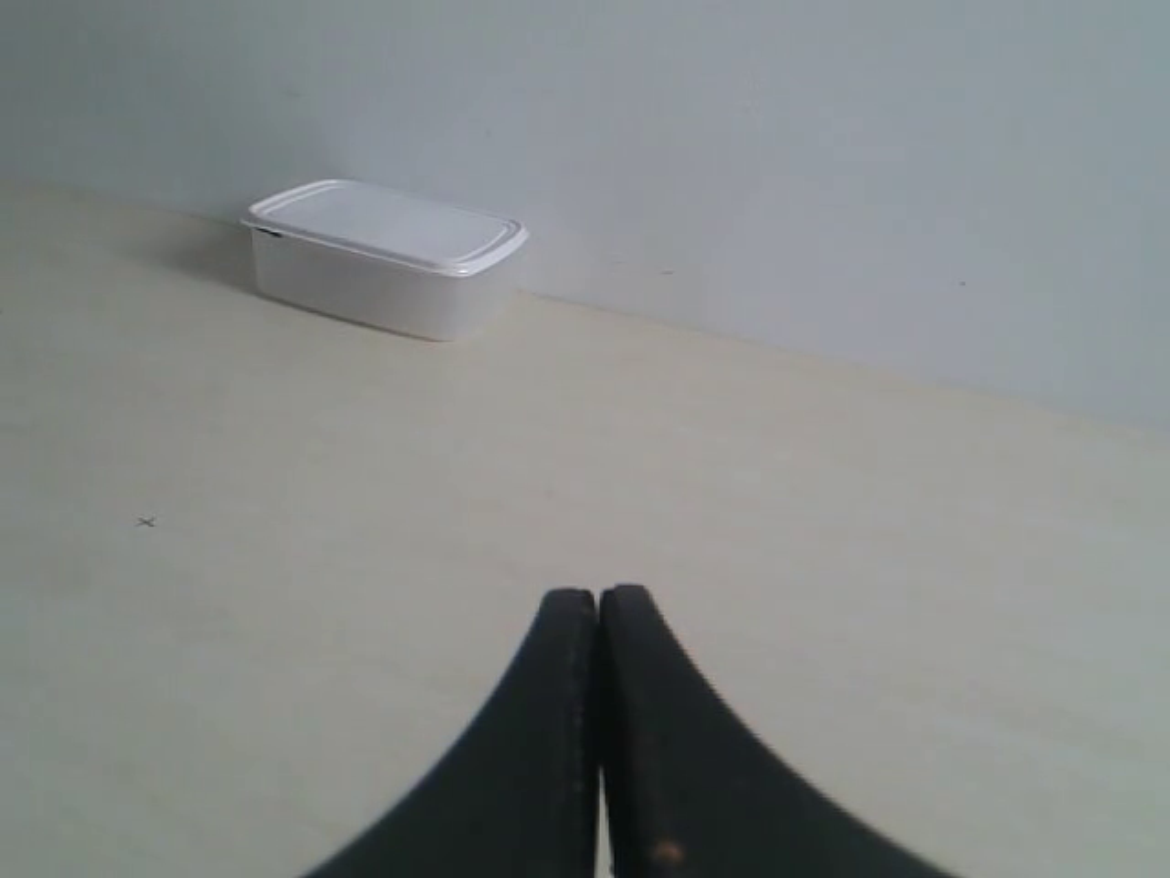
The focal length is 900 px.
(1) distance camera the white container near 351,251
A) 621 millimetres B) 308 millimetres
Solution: A) 621 millimetres
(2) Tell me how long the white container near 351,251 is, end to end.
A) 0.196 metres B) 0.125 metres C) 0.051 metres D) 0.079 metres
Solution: A) 0.196 metres
